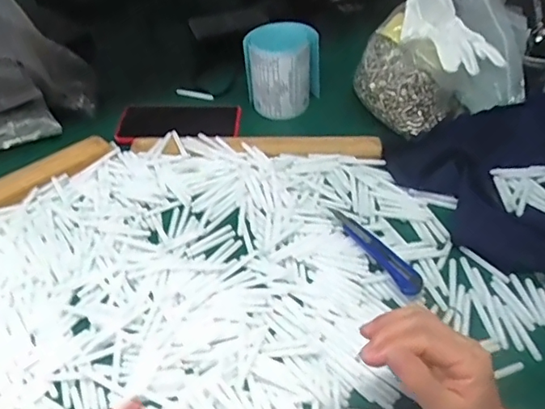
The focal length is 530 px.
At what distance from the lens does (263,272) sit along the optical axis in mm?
549

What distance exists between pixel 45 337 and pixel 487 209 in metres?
0.476

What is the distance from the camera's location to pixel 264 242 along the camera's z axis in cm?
58.0

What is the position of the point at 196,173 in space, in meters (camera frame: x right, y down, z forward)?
(-0.093, -0.038, 0.647)

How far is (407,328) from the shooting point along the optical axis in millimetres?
370

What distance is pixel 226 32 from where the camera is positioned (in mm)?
867

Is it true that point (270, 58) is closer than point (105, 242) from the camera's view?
No

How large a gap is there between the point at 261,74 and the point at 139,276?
31.4 centimetres

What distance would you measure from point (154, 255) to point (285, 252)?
0.140 metres

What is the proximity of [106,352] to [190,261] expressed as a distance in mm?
124

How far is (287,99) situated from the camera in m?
0.720

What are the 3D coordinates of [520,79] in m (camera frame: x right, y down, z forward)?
(0.292, -0.147, 0.628)

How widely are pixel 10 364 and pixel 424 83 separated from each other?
1.798 feet

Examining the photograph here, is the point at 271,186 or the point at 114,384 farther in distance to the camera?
the point at 271,186

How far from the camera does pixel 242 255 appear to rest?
57.2 cm

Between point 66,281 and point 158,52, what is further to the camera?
point 158,52

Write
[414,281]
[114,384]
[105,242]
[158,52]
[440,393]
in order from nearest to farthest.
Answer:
[440,393] → [114,384] → [414,281] → [105,242] → [158,52]

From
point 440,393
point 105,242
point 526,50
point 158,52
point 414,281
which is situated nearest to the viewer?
point 440,393

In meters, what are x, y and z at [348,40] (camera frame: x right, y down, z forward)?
(0.140, -0.301, 0.975)

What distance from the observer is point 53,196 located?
63.0cm

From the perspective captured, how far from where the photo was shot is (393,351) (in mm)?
354

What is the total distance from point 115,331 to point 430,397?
0.291 meters

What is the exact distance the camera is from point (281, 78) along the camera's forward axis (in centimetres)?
69.6
